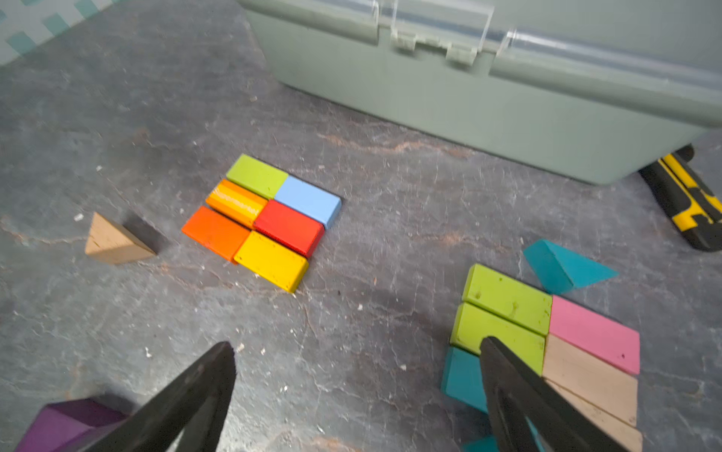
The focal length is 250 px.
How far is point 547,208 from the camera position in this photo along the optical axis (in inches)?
9.84

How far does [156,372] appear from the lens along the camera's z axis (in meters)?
0.20

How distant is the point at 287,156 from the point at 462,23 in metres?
0.20

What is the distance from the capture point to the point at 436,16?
18.7 cm

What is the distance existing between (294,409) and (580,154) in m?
0.31

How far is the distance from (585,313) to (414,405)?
14.6cm

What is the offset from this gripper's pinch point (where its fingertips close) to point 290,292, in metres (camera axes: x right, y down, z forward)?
(-0.055, 0.008, 0.119)

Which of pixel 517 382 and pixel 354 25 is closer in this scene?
pixel 517 382

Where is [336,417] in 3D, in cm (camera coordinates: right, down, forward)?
(-1.3, 13.3, 18.1)

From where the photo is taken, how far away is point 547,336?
0.19m

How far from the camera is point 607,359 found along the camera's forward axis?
0.18 metres

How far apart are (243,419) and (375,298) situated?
0.412ft

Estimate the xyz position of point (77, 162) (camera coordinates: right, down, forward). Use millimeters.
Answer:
(-322, -61, 293)

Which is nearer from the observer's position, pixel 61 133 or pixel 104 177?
pixel 104 177

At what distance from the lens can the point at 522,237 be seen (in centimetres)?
23.7

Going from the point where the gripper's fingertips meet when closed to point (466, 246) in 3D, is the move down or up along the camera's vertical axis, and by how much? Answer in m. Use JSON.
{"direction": "up", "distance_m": 0.026}

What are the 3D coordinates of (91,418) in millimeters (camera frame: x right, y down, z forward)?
(-180, 127, 172)

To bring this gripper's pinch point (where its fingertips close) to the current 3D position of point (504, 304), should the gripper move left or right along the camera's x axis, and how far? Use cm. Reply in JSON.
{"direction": "right", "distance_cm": 11.6}

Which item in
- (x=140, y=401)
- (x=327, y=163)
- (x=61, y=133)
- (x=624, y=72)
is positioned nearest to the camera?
(x=624, y=72)

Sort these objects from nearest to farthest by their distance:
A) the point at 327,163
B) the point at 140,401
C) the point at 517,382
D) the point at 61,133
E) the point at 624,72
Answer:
the point at 517,382 → the point at 624,72 → the point at 140,401 → the point at 327,163 → the point at 61,133

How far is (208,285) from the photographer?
22.6cm

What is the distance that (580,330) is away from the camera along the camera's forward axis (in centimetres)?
18.9

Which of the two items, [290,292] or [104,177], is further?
[104,177]

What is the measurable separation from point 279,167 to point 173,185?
0.380ft

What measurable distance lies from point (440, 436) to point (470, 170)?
0.22m

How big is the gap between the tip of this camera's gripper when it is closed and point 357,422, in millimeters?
119

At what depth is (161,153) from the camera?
29.5cm
